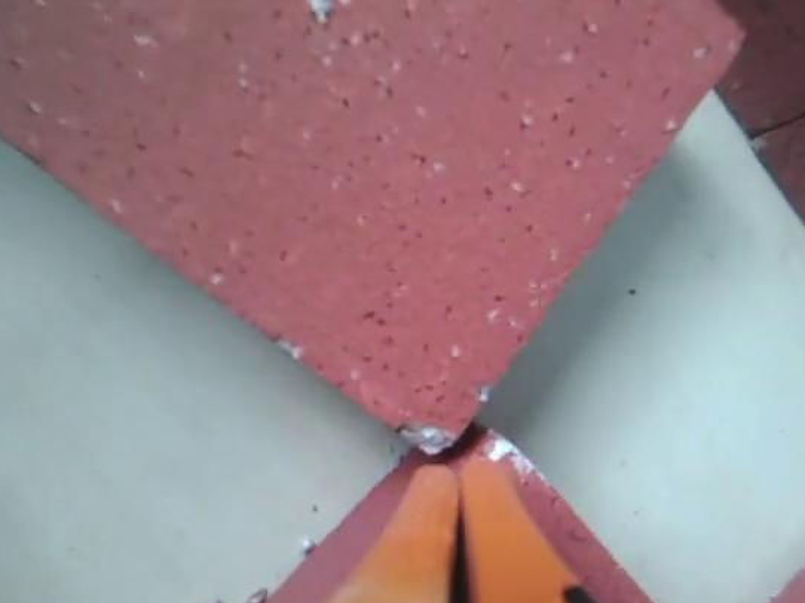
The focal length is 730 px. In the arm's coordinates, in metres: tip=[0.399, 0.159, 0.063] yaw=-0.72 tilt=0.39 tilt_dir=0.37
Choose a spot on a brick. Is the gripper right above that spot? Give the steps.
Brick: at (388, 178)
Spot straight below the gripper: (405, 437)
Gap right in the image ≈ -0.010 m
Gap up in the image ≈ 0.060 m
Image right, in the arm's axes = (cos(yaw), sin(yaw)) = (cos(-0.72), sin(-0.72)) = (0.752, -0.659)
Image up, in the arm's axes = (-sin(yaw), cos(yaw)) = (0.659, 0.752)
Move = gap right × image right + gap up × image up = -0.010 × (0.752, -0.659) + 0.060 × (0.659, 0.752) = (0.032, 0.052) m
Goal = tip + move = (0.399, 0.159) + (0.032, 0.052) = (0.431, 0.211) m
Length of the move = √(0.032² + 0.052²) = 0.061 m
Lined up (within 0.02 m)? 0.061 ≥ 0.02, so no
